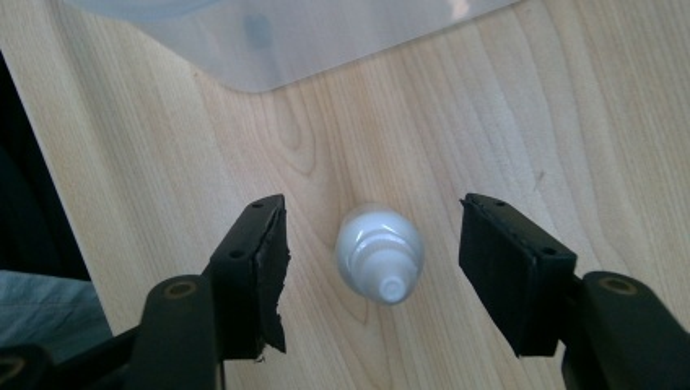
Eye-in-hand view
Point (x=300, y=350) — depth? 6.7in
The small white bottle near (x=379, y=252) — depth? 3.8in
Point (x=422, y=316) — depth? 6.7in
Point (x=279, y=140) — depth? 6.5in
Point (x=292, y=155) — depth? 6.5in
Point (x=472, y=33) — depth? 6.4in
